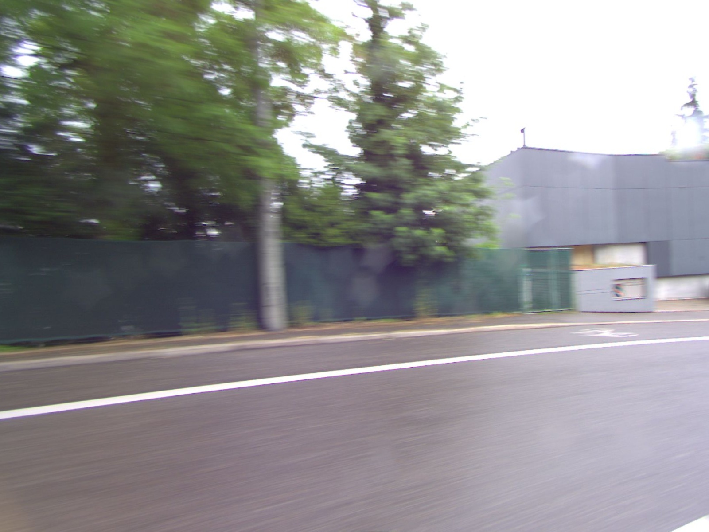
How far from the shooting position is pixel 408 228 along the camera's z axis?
10.4 metres

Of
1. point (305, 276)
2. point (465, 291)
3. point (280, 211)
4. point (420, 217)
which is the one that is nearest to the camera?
point (305, 276)

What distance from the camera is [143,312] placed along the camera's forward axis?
836cm

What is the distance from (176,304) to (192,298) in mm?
317

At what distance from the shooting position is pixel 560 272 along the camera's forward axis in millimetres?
12435

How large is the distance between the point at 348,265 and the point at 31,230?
5.90 m

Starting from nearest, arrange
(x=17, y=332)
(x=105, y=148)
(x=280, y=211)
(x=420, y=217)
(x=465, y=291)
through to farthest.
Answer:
(x=17, y=332) → (x=105, y=148) → (x=420, y=217) → (x=465, y=291) → (x=280, y=211)

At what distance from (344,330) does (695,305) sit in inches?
486

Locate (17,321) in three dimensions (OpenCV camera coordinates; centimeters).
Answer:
(-556, 89, 755)

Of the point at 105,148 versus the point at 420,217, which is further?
the point at 420,217

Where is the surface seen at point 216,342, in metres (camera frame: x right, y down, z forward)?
(-2.29, 1.22, 7.41)

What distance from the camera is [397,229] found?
9.55 metres

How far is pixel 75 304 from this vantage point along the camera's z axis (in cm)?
786

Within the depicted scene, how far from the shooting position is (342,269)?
1011cm

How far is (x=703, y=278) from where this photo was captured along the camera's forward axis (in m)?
18.0

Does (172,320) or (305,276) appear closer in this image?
(172,320)

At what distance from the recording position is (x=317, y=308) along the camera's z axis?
981 cm

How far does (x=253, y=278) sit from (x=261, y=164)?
2.36 m

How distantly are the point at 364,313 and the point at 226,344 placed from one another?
3737mm

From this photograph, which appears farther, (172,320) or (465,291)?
(465,291)

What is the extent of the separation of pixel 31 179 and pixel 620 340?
1081 centimetres

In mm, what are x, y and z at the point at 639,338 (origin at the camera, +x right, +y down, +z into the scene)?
(5576, 1369, 8228)

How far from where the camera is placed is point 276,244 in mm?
9448
